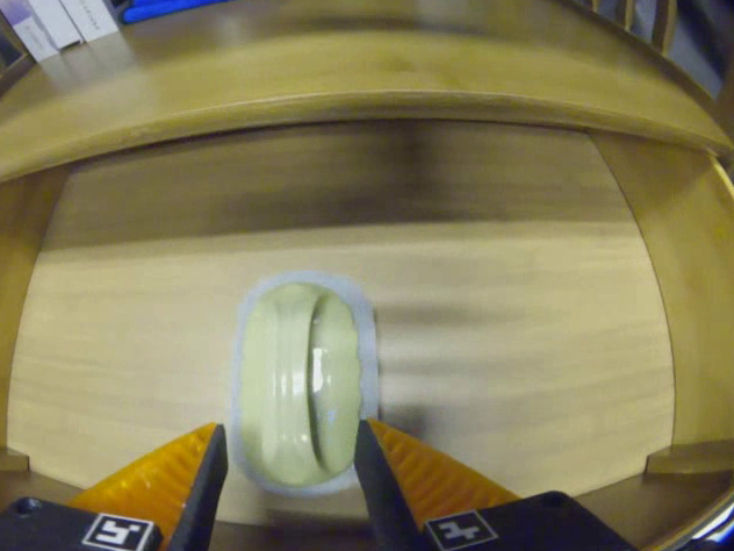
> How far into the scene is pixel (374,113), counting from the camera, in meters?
approximately 0.125 m
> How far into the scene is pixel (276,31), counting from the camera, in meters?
approximately 0.151 m
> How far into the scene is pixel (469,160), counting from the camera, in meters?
approximately 0.266 m
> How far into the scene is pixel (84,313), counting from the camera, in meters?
approximately 0.198 m
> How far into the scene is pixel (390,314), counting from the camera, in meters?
approximately 0.213 m
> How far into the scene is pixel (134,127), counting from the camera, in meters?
approximately 0.115 m
